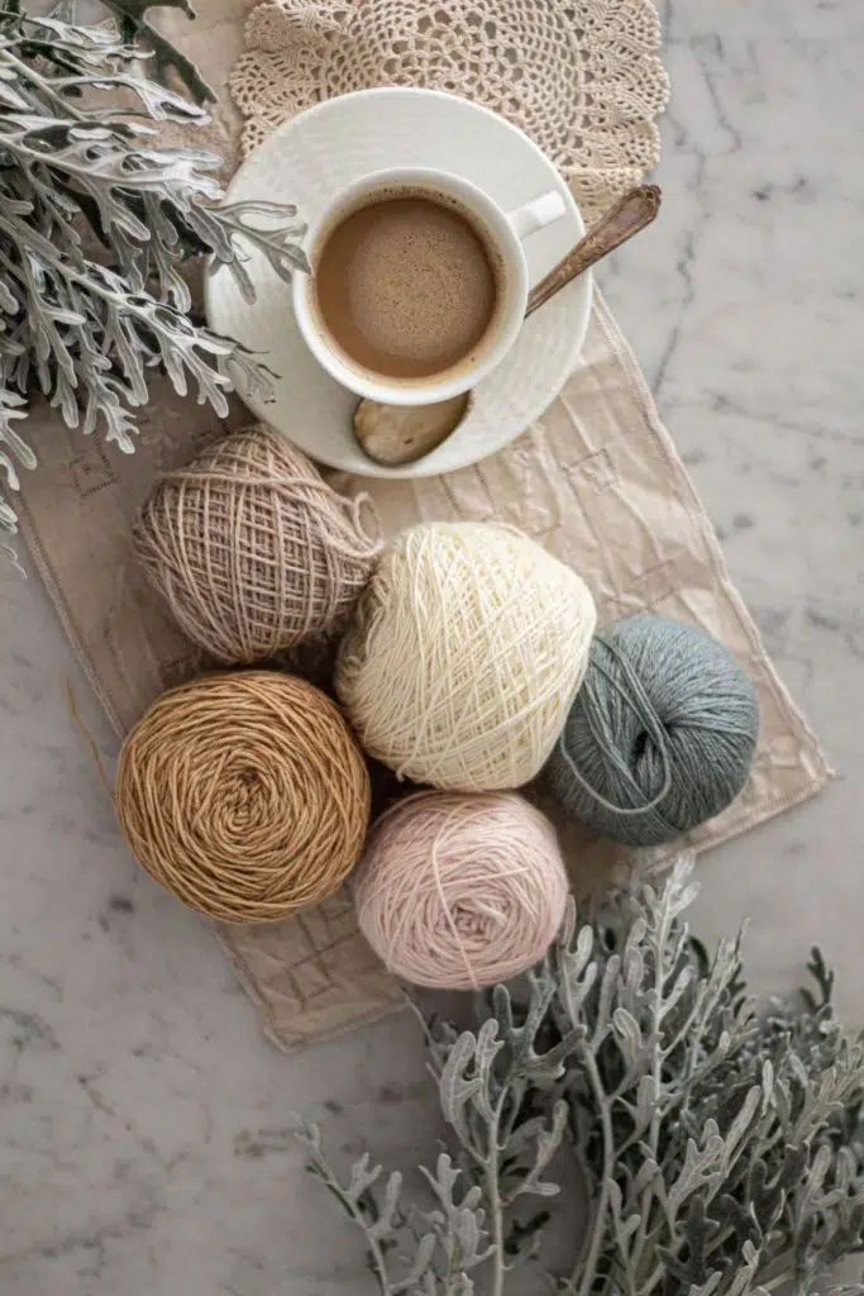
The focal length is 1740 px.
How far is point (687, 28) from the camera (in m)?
0.711
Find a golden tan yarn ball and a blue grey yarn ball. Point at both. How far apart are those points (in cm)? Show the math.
Golden tan yarn ball: pixel (246, 795), depth ≈ 64.0 cm
Blue grey yarn ball: pixel (654, 733), depth ≈ 66.0 cm
Offset across the image ≈ 15.5 cm
Depth offset = 66.0 - 64.0 = 2.0 cm
Straight-line distance = sqrt(offset across the image^2 + depth offset^2) = sqrt(15.5^2 + 2.0^2) = 15.6 cm
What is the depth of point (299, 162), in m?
0.652
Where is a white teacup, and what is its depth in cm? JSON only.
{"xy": [495, 239], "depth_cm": 64.8}
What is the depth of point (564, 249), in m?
0.666
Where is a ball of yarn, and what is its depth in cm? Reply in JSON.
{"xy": [466, 654], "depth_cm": 63.8}
